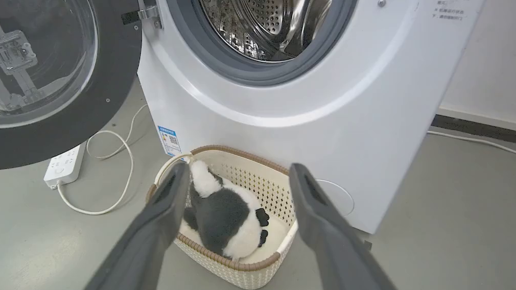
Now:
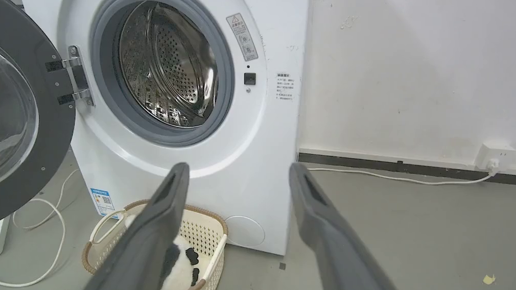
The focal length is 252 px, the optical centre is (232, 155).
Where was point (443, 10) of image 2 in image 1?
out of view
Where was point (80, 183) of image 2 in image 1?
[149, 119]
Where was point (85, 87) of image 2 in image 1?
[152, 3]
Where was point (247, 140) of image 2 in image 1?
[361, 83]
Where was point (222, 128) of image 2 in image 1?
[326, 63]
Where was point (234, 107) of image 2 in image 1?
[352, 30]
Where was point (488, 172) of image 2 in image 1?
out of view
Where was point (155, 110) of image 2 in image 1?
[229, 41]
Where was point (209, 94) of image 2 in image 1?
[296, 23]
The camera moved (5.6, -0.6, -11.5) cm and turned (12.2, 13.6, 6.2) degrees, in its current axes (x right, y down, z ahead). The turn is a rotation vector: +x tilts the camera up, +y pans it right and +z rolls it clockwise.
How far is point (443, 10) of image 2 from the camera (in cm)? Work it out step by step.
In image 1: out of view, so can't triangulate
Depth by eye ≈ 73.0 cm
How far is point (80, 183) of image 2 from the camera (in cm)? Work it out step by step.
In image 1: (149, 119)
Lens distortion: small
Corrected for the turn = (149, 119) rotated by (-12.2, -13.6, -6.2) degrees = (75, 186)
Disparity in x = 75 - 80 = -5 px, too small to triangulate
Depth by eye ≈ 105.6 cm
